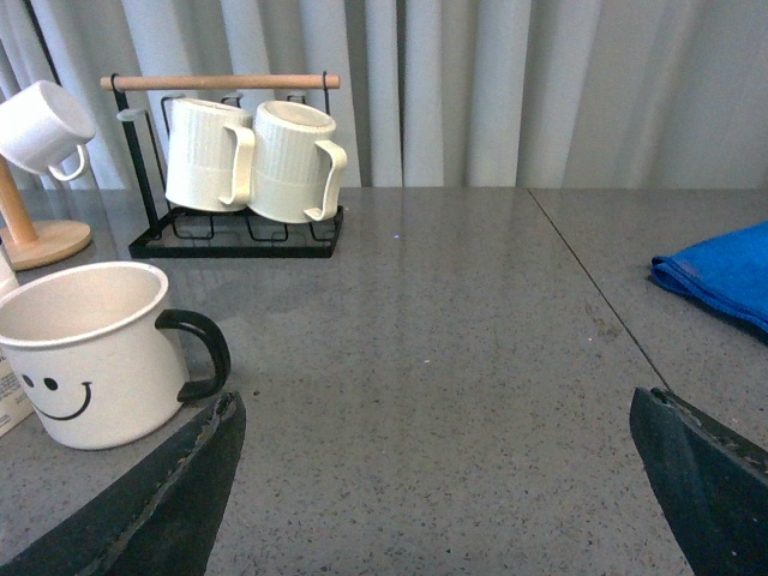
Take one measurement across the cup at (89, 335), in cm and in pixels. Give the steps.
Physical size ≈ 11.9 cm
Endpoints: (74, 267), (113, 446)
Apparent size = √((113 - 74)² + (446 - 267)²) = 183 px
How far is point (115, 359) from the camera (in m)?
0.262
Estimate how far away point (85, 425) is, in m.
0.274
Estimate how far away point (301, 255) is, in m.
0.528
